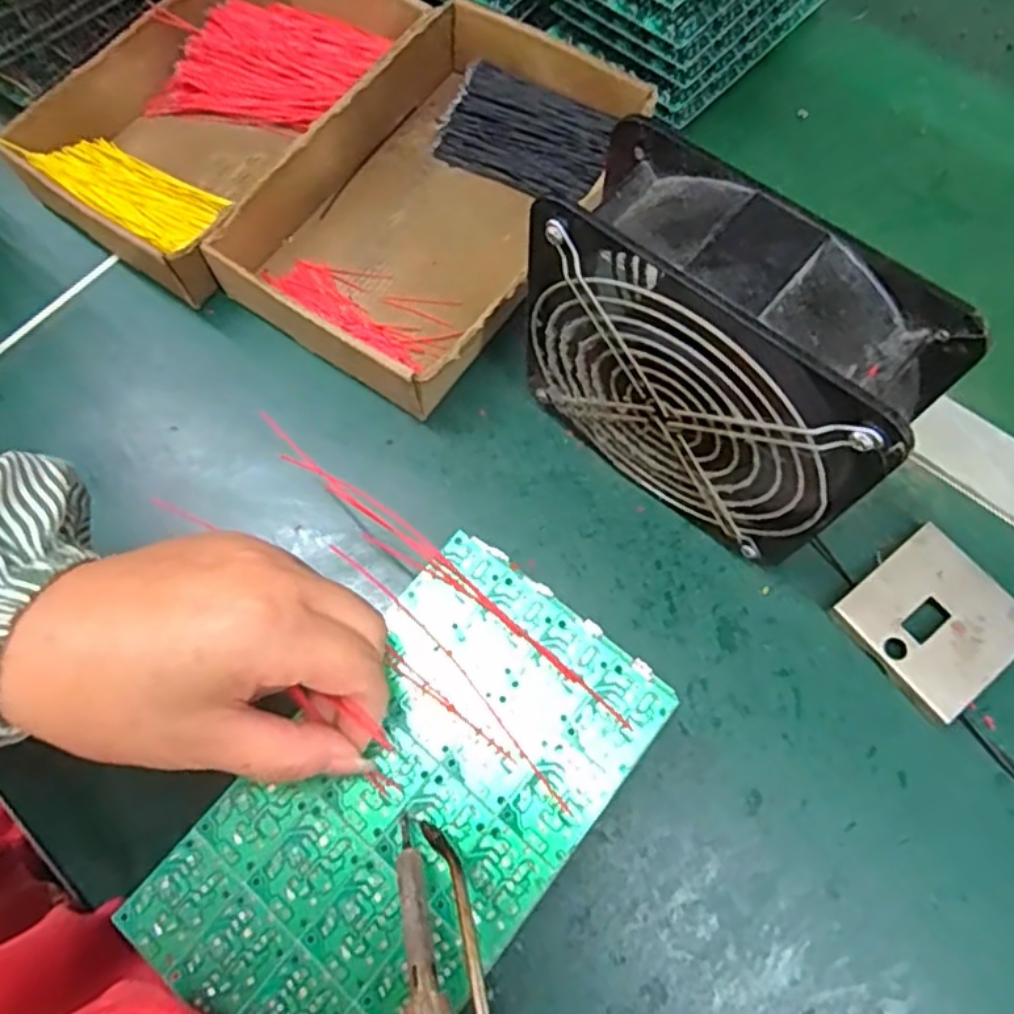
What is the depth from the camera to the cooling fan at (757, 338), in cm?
31.2
